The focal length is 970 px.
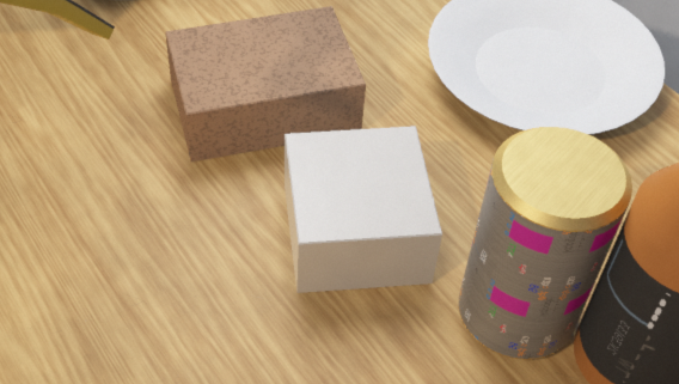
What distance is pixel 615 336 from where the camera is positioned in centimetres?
49.7

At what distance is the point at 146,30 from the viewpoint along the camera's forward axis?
70.6 cm

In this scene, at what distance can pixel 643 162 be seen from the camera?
644 mm

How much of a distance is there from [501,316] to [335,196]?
0.112m

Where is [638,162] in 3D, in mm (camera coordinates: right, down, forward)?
(193, -19, 643)

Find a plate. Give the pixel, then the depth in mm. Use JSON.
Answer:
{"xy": [546, 56], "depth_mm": 700}

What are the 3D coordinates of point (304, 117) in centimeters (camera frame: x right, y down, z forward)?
(-2.3, -4.7, 62.2)

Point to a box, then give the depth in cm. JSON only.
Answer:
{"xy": [360, 209], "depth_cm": 54.4}

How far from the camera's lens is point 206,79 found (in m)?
0.611

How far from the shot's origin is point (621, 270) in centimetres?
47.5

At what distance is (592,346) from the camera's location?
52.0cm

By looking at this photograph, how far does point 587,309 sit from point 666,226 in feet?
0.330

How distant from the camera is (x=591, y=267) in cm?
48.2

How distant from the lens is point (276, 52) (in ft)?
2.068
